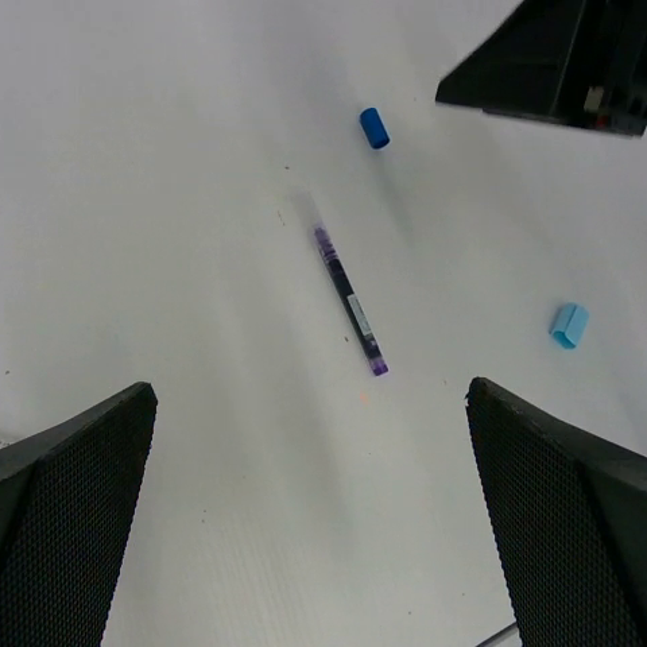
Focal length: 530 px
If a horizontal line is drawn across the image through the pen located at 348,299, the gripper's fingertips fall below it.
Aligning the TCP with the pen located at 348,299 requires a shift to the right.
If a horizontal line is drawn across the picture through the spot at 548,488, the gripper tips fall above it.
